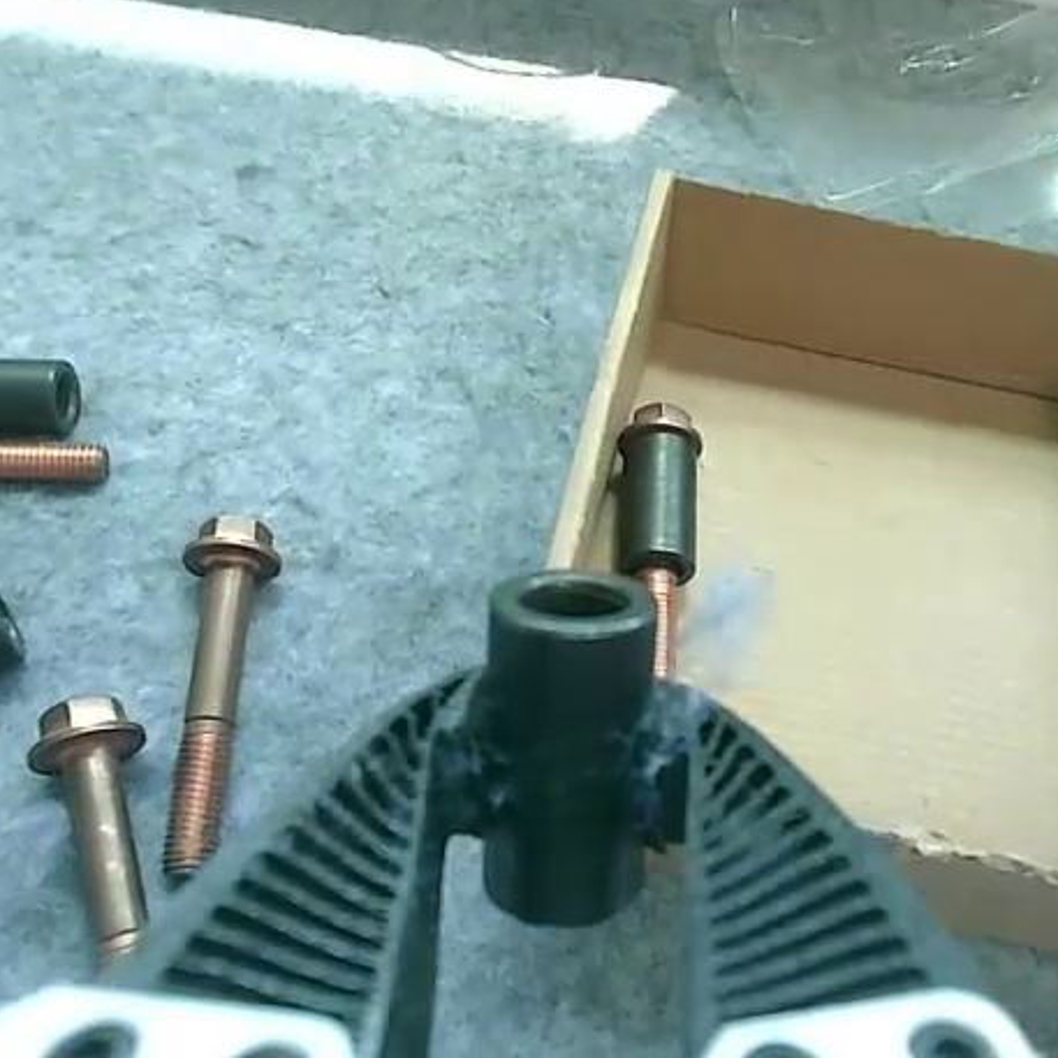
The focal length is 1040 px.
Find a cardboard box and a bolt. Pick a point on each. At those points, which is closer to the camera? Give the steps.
Cardboard box: at (1012, 478), depth ≈ 27.6 cm
Bolt: at (86, 735), depth ≈ 19.7 cm
Depths: 19.7 < 27.6
Closer to the camera: bolt
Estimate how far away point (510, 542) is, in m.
0.249
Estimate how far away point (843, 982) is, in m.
0.081
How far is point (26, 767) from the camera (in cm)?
20.7
